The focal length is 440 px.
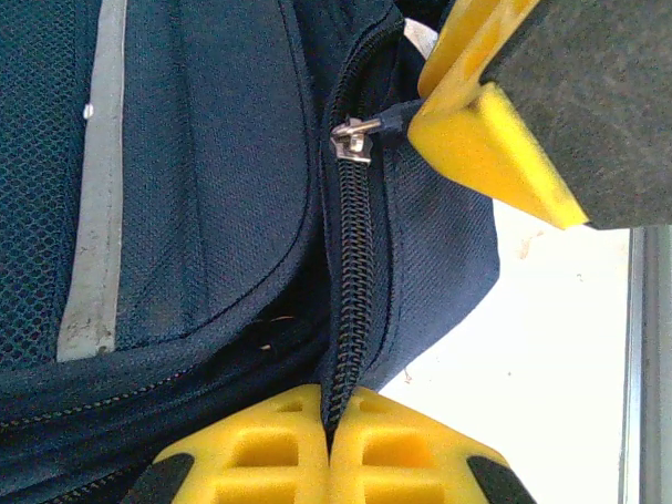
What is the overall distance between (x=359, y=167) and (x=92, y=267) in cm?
6.0

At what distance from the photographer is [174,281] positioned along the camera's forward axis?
0.086m

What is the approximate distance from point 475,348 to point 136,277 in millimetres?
159

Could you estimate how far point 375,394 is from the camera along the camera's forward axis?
0.086m

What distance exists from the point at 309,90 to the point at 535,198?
73 mm

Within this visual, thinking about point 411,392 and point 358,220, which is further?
point 411,392

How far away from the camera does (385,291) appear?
0.090 m

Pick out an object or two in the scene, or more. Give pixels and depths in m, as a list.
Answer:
- zipper [350,258]: 0.089 m

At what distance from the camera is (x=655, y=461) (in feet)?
0.681

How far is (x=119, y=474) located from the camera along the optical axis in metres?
0.087

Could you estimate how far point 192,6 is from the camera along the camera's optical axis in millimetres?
136

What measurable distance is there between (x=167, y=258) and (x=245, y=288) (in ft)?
0.056

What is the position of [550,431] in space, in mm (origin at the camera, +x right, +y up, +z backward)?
(95, -80, -194)

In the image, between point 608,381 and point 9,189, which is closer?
point 9,189

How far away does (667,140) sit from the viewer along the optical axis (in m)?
0.063

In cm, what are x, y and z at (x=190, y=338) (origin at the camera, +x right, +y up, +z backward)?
(-2.7, -1.6, -8.2)

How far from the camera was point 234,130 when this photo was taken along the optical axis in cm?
11.5

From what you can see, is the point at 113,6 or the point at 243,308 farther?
the point at 113,6
